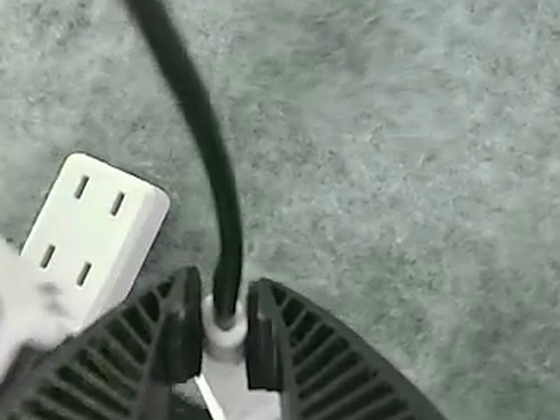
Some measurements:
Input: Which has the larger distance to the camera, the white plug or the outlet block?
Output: the outlet block
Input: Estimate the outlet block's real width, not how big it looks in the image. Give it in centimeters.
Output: 3.5 cm
